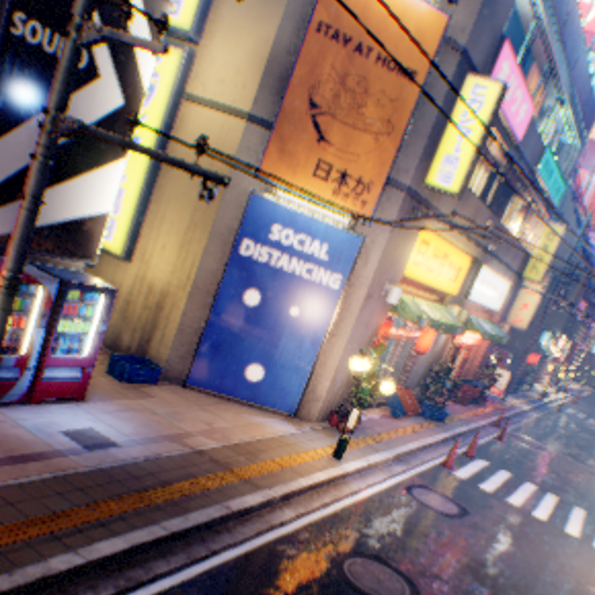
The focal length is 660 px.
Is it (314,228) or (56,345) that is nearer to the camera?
(56,345)

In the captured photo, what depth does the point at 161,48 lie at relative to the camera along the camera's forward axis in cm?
675

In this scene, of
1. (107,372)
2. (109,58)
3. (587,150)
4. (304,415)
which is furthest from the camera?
(587,150)

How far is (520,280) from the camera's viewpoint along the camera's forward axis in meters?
28.6

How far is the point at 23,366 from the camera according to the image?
1001 cm

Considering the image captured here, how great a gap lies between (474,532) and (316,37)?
10279 millimetres

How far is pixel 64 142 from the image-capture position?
10283mm

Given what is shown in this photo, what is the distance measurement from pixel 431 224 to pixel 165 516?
11181 mm

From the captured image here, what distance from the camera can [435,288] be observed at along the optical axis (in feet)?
64.8

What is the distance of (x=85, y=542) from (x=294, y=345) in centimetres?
820

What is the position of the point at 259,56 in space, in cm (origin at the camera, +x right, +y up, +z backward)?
(-72, 460, -1394)

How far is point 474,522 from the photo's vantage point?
1325 cm

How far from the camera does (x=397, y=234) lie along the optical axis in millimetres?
15461

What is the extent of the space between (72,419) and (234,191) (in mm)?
5943

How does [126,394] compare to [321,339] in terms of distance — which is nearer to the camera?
[126,394]

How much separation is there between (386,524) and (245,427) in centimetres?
356

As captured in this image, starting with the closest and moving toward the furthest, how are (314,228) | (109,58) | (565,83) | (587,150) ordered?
(109,58) < (314,228) < (565,83) < (587,150)

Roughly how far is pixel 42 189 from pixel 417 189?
9850 millimetres

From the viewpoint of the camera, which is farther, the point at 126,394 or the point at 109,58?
the point at 126,394

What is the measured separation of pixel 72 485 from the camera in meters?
8.28

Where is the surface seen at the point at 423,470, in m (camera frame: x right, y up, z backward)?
(3.14, -4.35, -15.69)

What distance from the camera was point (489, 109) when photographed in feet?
49.5

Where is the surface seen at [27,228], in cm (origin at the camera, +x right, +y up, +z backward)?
(-291, 68, -742)
